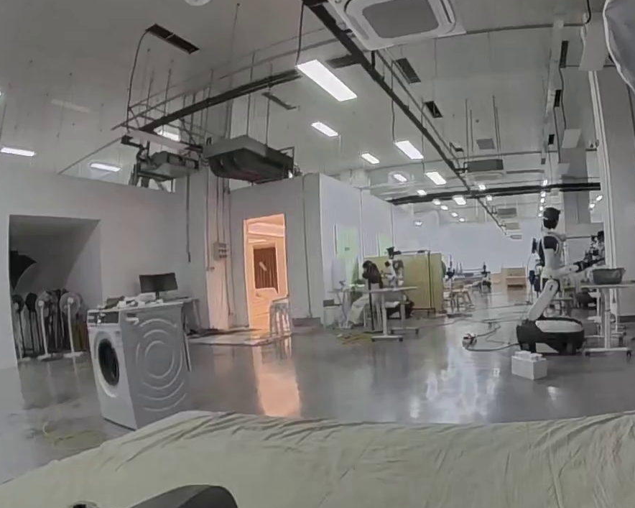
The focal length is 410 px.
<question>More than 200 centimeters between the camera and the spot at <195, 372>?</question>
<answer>Yes</answer>
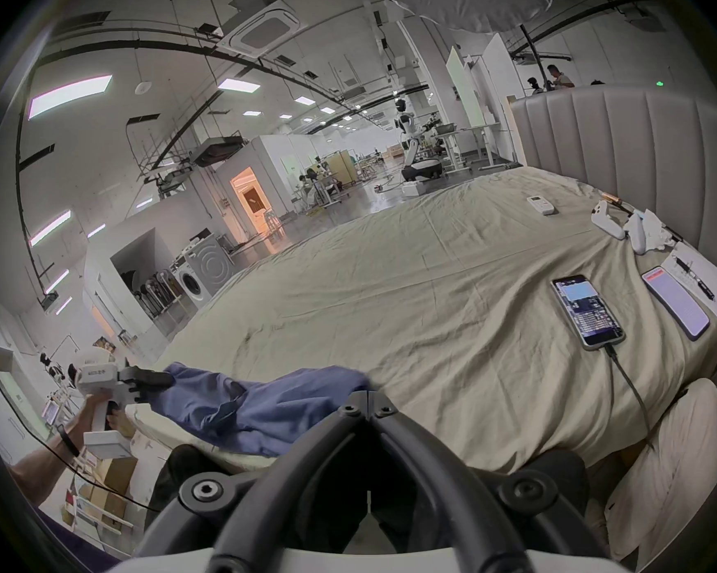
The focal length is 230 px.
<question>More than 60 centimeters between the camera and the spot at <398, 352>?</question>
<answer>No</answer>
